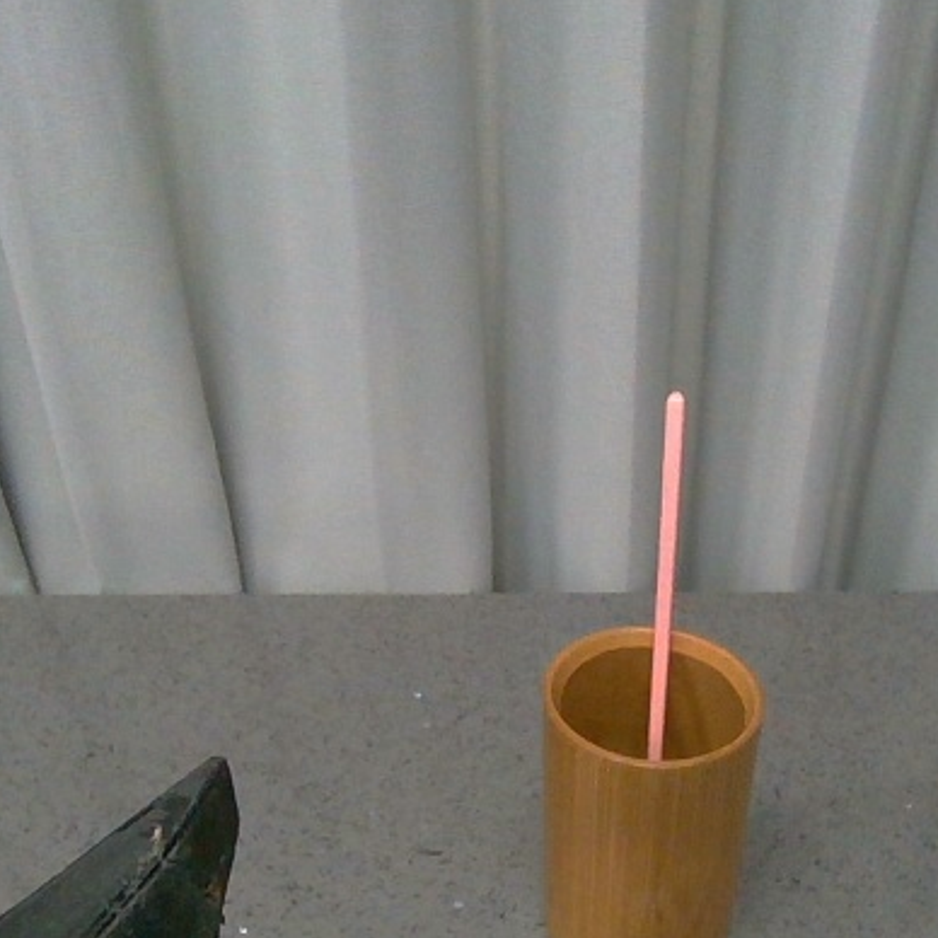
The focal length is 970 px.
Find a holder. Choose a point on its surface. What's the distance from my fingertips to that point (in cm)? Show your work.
Where the fingertips would meet: at (611, 783), depth: about 10.0 cm
Holder: at (649, 811), depth: about 33.4 cm
Ahead = object depth - fingertip depth = 33.4 - 10.0 = 23.4 cm
Right of the fingertips: about 3.1 cm
Down from the fingertips: about 6.2 cm
Straight-line distance = sqrt(ahead^2 + right^2 + down^2) = sqrt(23.4^2 + 3.1^2 + 6.2^2) = 24.4 cm
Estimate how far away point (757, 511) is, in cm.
64.9
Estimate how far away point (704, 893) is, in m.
0.364
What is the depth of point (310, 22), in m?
0.473
